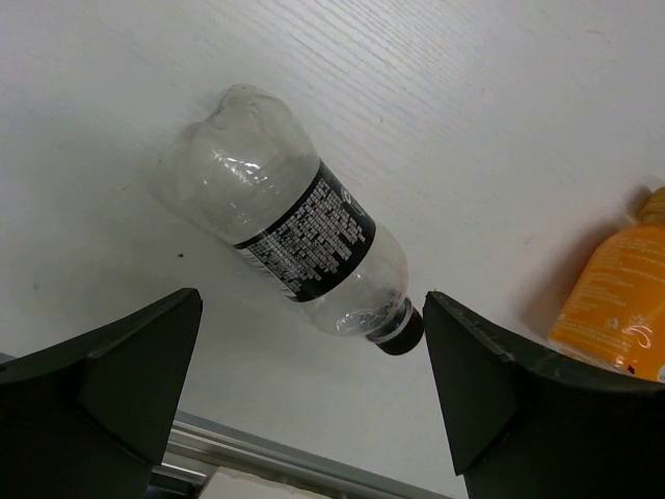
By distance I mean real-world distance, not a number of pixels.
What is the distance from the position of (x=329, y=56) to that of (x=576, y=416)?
0.602 ft

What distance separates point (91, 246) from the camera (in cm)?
20.8

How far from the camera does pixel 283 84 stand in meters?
0.20

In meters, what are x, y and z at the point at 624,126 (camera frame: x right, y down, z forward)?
(0.174, -0.074, 0.234)

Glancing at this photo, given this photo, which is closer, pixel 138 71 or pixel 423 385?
pixel 138 71

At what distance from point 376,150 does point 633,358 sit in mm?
172

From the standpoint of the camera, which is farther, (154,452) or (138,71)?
(138,71)

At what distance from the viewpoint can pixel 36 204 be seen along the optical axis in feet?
0.64

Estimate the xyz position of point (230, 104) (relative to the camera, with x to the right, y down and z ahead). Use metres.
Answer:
(-0.037, -0.059, 0.160)

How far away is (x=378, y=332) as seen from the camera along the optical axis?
20.7 cm

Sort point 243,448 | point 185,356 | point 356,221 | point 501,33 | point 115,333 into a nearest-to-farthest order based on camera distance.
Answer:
point 115,333, point 185,356, point 356,221, point 501,33, point 243,448

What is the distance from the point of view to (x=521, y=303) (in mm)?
267

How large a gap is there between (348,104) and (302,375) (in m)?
0.16

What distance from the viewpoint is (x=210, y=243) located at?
218 millimetres

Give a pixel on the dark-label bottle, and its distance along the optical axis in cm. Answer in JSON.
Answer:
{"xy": [296, 244], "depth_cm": 16.6}

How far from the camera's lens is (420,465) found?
12.14 inches

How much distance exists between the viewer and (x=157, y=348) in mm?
115

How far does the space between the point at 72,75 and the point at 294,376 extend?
0.20m
